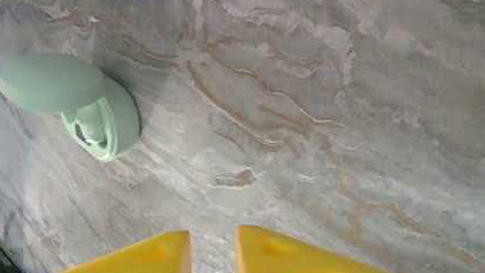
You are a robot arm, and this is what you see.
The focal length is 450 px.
Query: How far does the TCP still need to travel forward to reach the level of the case located at <101, 119>?
(A) 23.9 cm (B) 49.9 cm (C) 11.5 cm (D) 103.9 cm
Result: C
Query: Should the end effector go left or right so it's aligned with the case located at <101, 119>?
(A) left (B) right
Result: A
